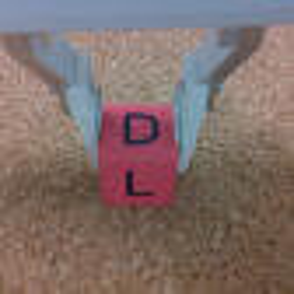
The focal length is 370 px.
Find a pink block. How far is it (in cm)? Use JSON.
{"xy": [138, 155], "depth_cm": 15.9}
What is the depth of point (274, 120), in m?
0.220
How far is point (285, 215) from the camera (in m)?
0.179
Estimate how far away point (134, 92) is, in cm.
23.2
